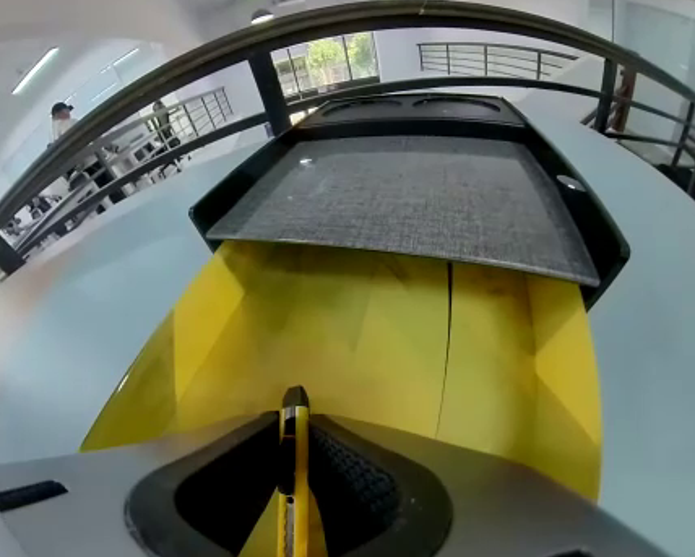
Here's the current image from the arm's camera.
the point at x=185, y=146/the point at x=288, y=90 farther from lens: the point at x=288, y=90
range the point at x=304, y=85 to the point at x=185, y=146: 7.60 m
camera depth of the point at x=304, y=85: 6.14 m
